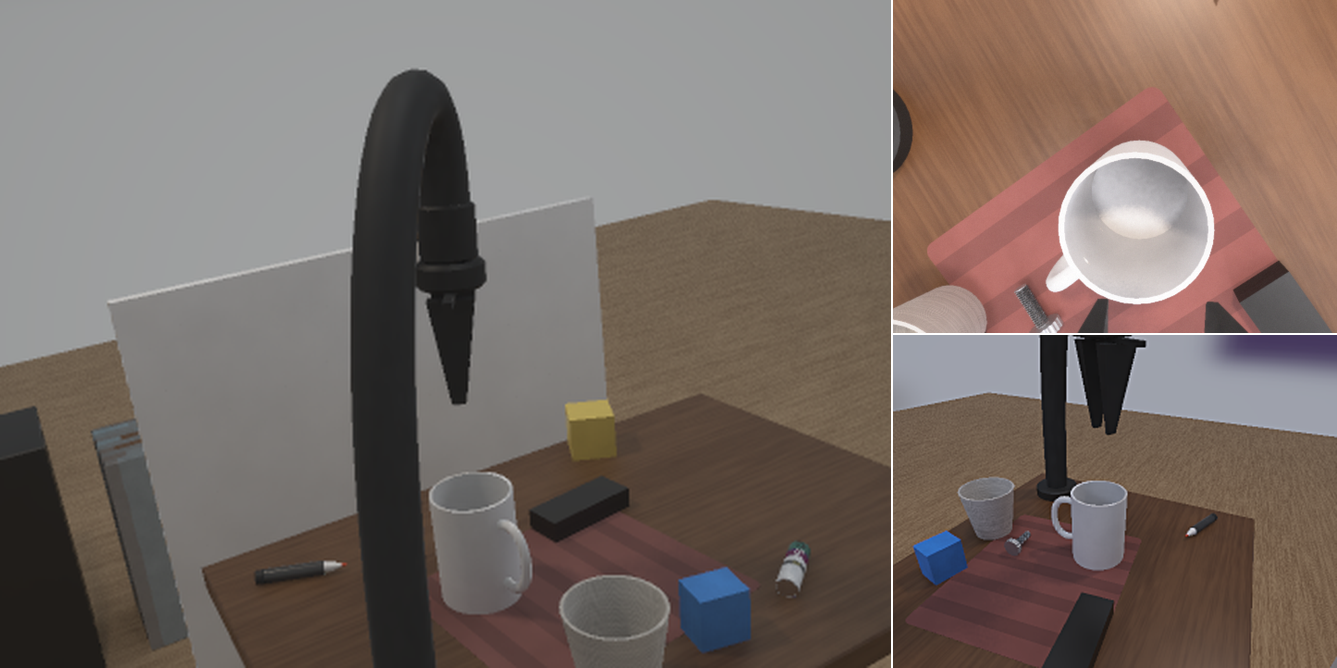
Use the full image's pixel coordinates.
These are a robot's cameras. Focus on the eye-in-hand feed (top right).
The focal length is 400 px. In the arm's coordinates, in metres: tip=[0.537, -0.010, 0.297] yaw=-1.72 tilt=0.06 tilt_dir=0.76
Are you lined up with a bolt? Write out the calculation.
Bolt: at (1036, 312)
Spot straight below the gripper: (1150, 193)
Offset right in the picture ≈ -0.090 m
Offset up in the picture ≈ -0.101 m
Picture right, in the arm's axes = (cos(yaw), sin(yaw)) = (cos(-1.72), sin(-1.72)) = (-0.149, -0.989)
Picture up, in the arm's axes = (-sin(yaw), cos(yaw)) = (0.989, -0.149)
Move = offset right · picture right + offset up · picture up = -0.090 · (-0.149, -0.989) + (-0.101) · (0.989, -0.149) = (-0.086, 0.104) m
Target = tip + move = (0.537, -0.010) + (-0.086, 0.104) = (0.451, 0.094) m
Length of the move = √((-0.086)² + 0.104²) = 0.135 m
Lined up (within 0.02 m)? 0.135 ≥ 0.02, so no
